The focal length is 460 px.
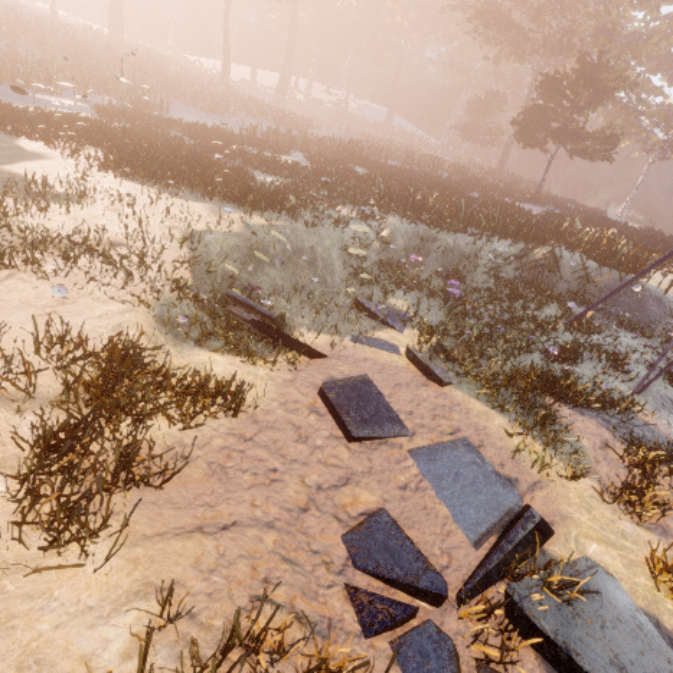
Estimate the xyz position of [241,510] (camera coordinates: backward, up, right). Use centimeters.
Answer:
(-467, -182, -98)

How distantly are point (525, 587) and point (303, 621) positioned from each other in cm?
218

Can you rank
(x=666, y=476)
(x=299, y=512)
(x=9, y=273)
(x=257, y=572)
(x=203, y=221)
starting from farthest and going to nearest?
(x=203, y=221), (x=9, y=273), (x=666, y=476), (x=299, y=512), (x=257, y=572)

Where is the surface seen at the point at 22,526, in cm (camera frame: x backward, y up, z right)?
(-396, -166, -271)

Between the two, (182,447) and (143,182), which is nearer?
(182,447)

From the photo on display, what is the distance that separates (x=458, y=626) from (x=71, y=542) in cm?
355

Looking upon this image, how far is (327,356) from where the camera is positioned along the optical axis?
8331 millimetres

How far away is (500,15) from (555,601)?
150 ft

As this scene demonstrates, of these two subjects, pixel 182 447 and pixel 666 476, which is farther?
pixel 666 476

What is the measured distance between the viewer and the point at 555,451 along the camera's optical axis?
6836 millimetres

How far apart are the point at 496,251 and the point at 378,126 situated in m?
59.0

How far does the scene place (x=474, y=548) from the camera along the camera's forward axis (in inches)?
196

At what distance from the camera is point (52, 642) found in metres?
3.10

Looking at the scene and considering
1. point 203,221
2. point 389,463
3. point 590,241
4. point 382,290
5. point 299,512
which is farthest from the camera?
point 590,241

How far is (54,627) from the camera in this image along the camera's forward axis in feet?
10.5

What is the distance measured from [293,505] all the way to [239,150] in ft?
62.0

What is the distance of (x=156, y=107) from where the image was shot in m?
30.8

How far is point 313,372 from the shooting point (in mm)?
7809

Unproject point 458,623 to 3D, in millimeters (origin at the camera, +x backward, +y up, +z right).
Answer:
(-4094, -2740, 1172)

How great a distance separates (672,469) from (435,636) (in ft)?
17.8

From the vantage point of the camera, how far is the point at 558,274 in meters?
16.7

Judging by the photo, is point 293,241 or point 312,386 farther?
point 293,241

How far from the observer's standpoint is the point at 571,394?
28.4ft
